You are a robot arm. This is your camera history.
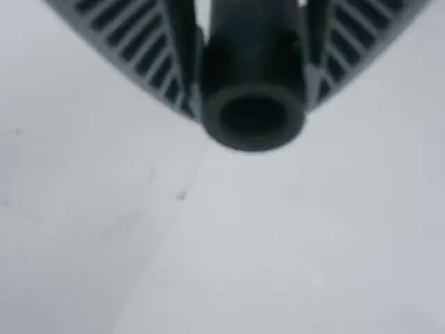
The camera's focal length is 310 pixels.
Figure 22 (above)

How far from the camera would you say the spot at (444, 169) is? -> 6.6 in.
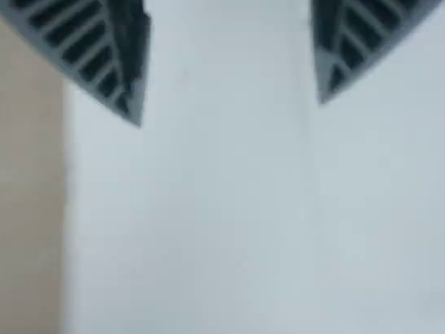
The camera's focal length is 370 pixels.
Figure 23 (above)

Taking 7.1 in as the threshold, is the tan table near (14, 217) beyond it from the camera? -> Yes.
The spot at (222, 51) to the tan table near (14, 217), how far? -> 8.9 in.
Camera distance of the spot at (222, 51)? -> 12.7 in.
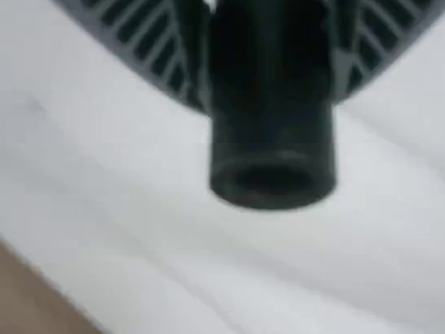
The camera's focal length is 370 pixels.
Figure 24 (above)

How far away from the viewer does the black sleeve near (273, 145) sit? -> 2.9 in.
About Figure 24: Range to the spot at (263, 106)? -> 3.0 in.
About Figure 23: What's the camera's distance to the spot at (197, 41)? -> 12.8 in.
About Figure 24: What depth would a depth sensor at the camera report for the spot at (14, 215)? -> 9.4 in.
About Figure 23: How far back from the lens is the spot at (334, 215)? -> 12.2 in.
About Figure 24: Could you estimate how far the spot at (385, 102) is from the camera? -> 9.1 in.
